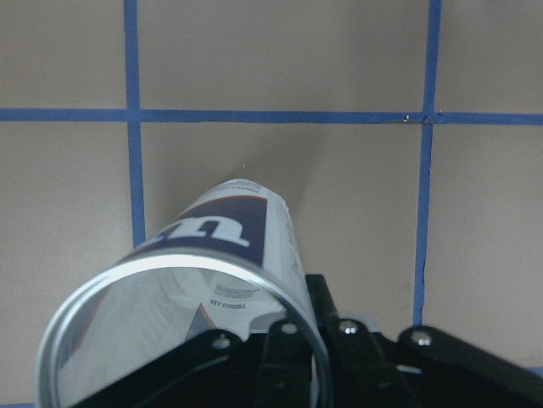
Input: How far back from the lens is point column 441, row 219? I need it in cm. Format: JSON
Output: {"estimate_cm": 34.9}
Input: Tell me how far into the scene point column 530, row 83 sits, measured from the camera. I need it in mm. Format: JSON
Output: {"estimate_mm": 345}
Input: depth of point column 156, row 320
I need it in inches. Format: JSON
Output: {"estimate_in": 7.2}
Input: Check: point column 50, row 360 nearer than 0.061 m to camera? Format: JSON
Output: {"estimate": false}
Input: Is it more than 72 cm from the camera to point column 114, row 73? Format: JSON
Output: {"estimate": false}
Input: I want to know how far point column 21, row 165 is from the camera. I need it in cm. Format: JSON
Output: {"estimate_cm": 30.4}
